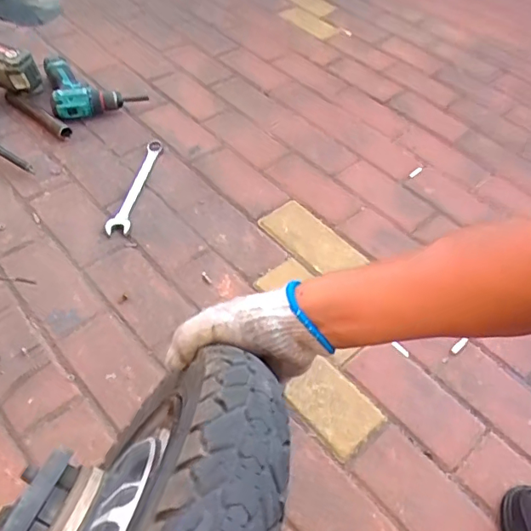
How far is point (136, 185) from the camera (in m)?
0.96
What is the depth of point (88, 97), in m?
1.12
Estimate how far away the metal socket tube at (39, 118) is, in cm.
105.0
